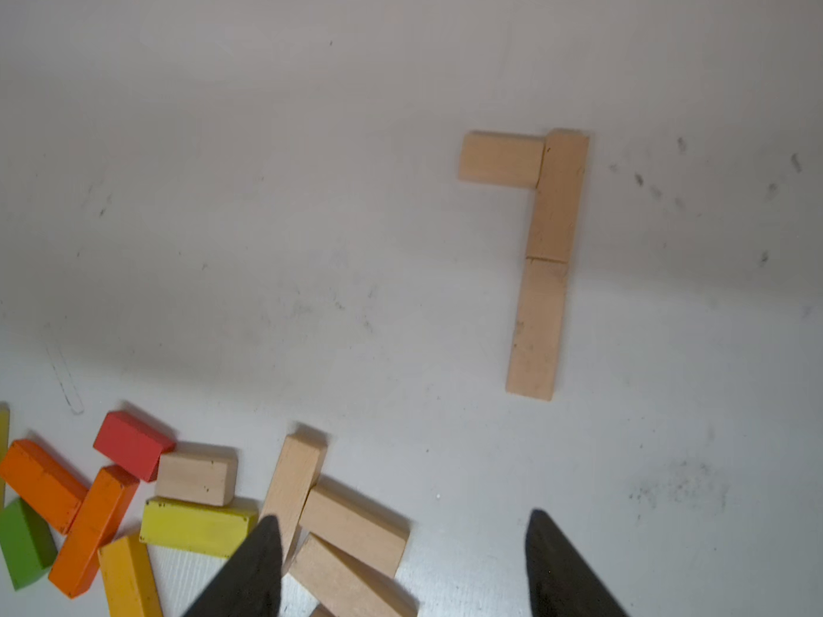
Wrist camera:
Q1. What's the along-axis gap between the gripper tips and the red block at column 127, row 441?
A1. about 178 millimeters

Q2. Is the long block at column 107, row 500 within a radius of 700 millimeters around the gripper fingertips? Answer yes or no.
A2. yes

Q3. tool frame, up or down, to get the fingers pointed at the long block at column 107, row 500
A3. down

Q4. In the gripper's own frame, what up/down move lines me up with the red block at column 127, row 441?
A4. down 140 millimeters

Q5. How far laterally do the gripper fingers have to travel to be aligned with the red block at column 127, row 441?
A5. left 215 millimeters

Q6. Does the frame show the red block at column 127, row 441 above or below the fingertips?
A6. above

